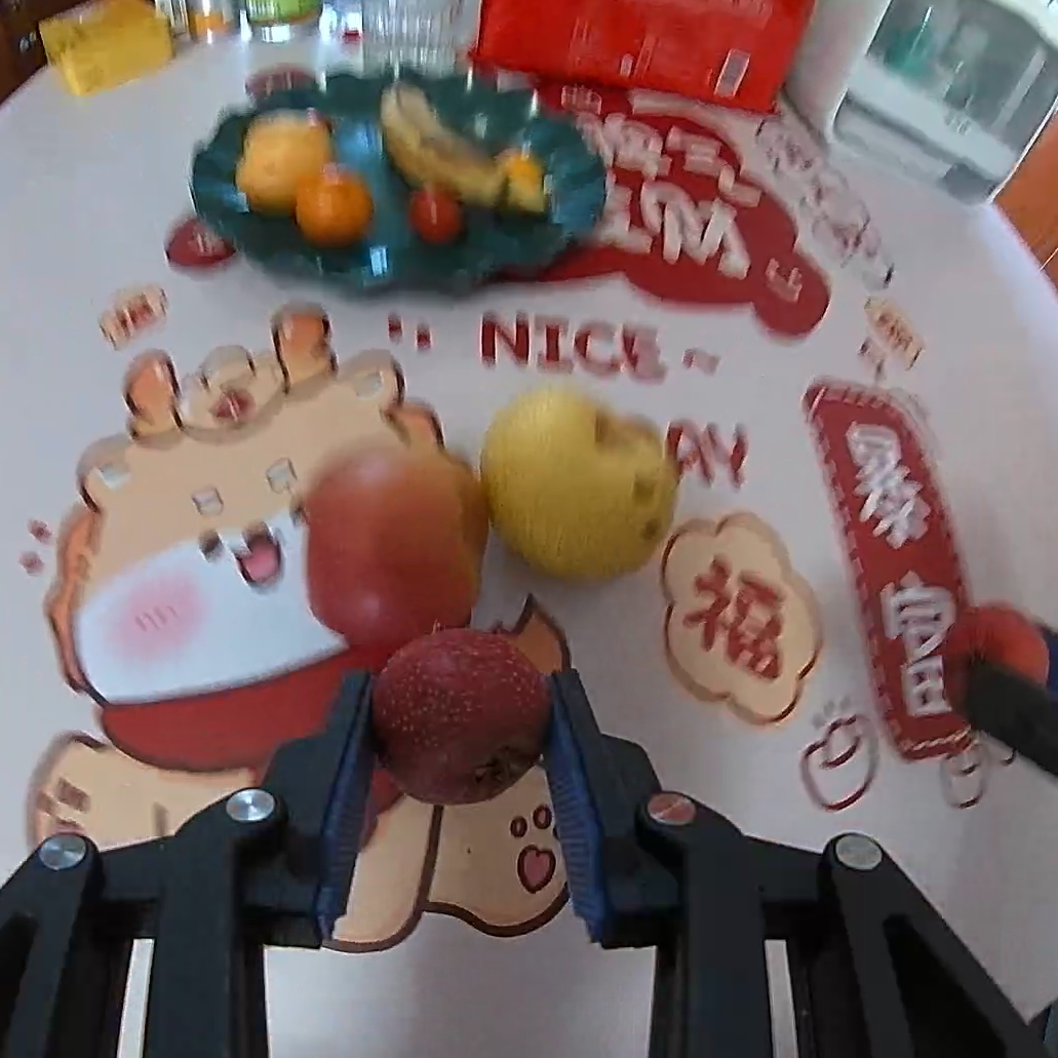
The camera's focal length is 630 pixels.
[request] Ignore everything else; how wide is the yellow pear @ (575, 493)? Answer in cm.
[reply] 6.9 centimetres or so.
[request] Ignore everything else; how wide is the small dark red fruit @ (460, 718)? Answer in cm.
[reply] 3.1 centimetres or so.
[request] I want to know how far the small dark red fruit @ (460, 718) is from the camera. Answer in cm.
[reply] That's 10.1 centimetres.
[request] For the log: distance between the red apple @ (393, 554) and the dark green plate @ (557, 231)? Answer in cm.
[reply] I get 21.3 centimetres.
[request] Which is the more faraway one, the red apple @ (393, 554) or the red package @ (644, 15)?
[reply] The red package is further.
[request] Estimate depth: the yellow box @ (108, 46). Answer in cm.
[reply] 35.6 centimetres from the camera.
